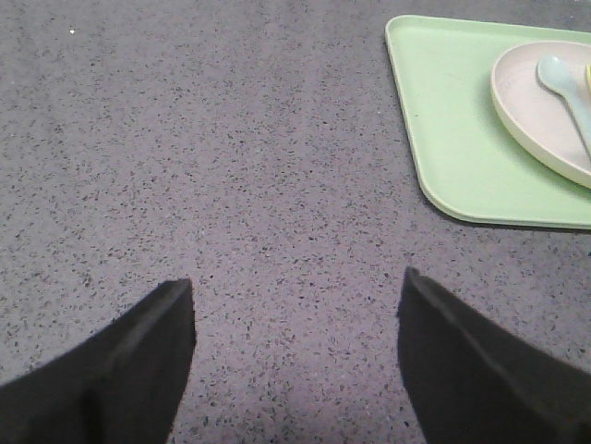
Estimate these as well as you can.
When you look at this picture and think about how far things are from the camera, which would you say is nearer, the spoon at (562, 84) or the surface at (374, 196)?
The surface at (374, 196)
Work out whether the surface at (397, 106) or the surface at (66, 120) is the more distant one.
The surface at (397, 106)
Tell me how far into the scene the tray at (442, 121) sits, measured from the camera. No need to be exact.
38 cm
